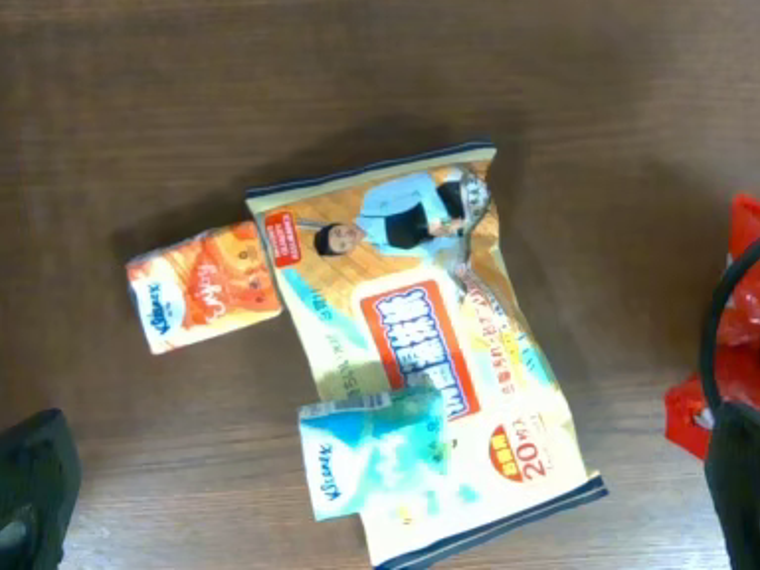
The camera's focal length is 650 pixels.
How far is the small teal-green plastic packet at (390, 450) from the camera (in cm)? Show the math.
True size ≈ 7.0 cm
Edges: (304, 464), (443, 442)
Size in pixels = sqrt((443 - 304)^2 + (464 - 442)^2) = 141 px
Distance = focal length * true size / size in pixels = 650 * 7.0 / 141 = 32.3 cm
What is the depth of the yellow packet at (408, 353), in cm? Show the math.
True size ≈ 11.6 cm
Edges: (317, 385), (521, 315)
Size in pixels = sqrt((521 - 317)^2 + (385 - 315)^2) = 216 px
Distance = focal length * true size / size in pixels = 650 * 11.6 / 216 = 34.9 cm
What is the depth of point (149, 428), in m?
0.373
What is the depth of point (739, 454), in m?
0.088
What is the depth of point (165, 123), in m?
0.369
